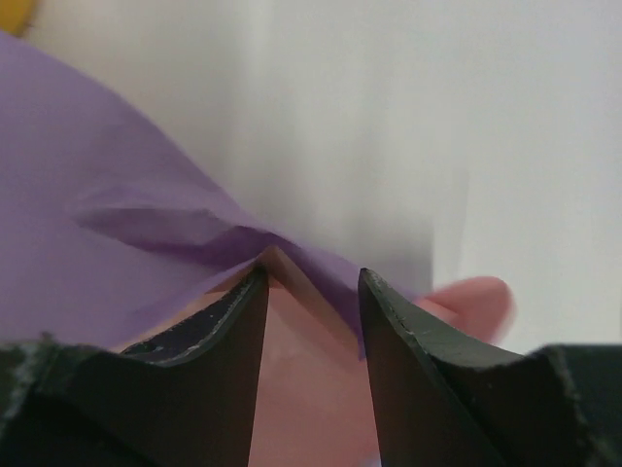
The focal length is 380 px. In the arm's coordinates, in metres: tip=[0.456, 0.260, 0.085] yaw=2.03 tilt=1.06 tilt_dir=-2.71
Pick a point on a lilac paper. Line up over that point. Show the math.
Lilac paper: pixel (120, 233)
Where the gripper would land: (311, 281)
Error right in the picture ≈ -0.101 m
Error up in the picture ≈ 0.028 m
Picture right, in the arm's axes = (cos(yaw), sin(yaw)) = (cos(2.03), sin(2.03)) = (-0.443, 0.896)
Picture up, in the arm's axes = (-sin(yaw), cos(yaw)) = (-0.896, -0.443)
Move = error right × picture right + error up × picture up = -0.101 × (-0.443, 0.896) + 0.028 × (-0.896, -0.443) = (0.020, -0.103) m
Target = tip + move = (0.456, 0.260) + (0.020, -0.103) = (0.476, 0.157) m
Distance to move = √(0.020² + (-0.103)²) = 0.105 m
Lined up already (within 0.02 m)? 0.105 ≥ 0.02, so no
